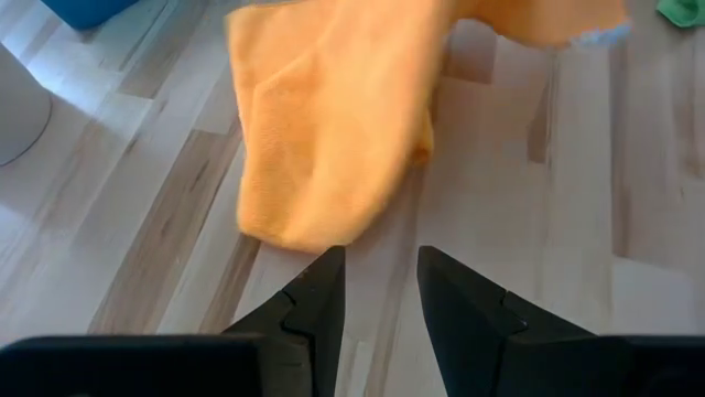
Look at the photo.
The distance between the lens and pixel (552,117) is 264mm.
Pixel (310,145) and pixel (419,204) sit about 84mm from each other.
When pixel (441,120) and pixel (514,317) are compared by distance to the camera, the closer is pixel (514,317).
